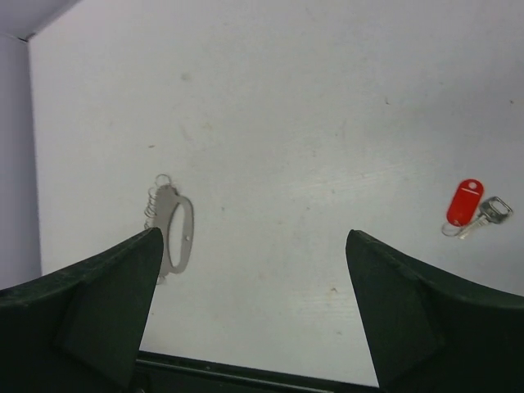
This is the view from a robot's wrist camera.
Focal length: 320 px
Q: Which half of a non-mirrored copy of this photo contains the small silver key at (495,212), right or left?
(1) right
(2) left
A: 1
Q: Suppose the robot wants the small red-plastic-headed key at (468,194) dead centre in its view. Should it rotate the camera left or right?
(1) right
(2) left
A: 1
Q: Would the small silver key at (495,212) survive a crop that discards the left half of the image?
(1) yes
(2) no
A: 1
